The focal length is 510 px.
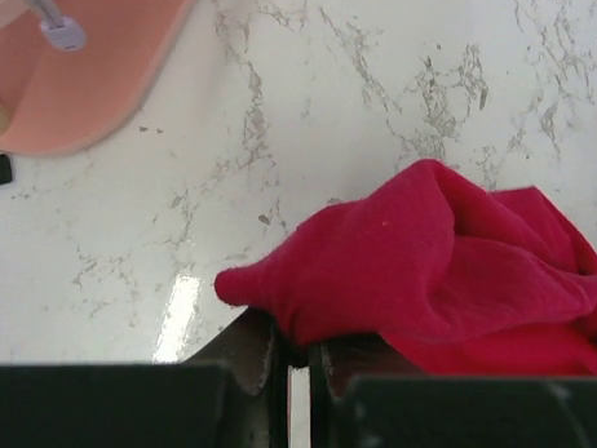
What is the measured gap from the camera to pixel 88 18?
397 mm

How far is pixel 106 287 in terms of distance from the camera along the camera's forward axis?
0.40 meters

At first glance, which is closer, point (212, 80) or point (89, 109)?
point (89, 109)

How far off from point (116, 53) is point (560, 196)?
0.39 m

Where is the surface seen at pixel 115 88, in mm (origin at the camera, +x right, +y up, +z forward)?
(-142, 106, 392)

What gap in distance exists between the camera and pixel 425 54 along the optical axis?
1.461 feet

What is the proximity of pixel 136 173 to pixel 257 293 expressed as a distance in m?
0.33

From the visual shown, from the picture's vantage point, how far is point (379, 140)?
432 mm

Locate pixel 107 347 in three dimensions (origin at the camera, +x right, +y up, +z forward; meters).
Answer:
(-0.148, -0.096, 0.396)

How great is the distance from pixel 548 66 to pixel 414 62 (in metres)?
0.13

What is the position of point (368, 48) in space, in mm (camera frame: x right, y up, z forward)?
(62, 155, 442)

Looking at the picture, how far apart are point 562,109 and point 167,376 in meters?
0.49

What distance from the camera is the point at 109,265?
1.324 ft

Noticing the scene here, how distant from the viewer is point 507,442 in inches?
1.22

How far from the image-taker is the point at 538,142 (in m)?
0.44

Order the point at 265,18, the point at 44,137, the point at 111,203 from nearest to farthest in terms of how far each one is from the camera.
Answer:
the point at 44,137
the point at 111,203
the point at 265,18

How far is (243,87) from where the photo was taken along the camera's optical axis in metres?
0.43

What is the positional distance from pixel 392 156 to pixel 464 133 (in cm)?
6.9

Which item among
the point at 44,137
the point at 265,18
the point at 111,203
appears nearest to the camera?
the point at 44,137

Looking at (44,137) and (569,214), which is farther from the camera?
(569,214)

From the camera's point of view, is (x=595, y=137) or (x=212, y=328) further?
(x=595, y=137)

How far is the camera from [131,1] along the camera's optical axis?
40.1 centimetres

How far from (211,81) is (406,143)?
17.5 centimetres
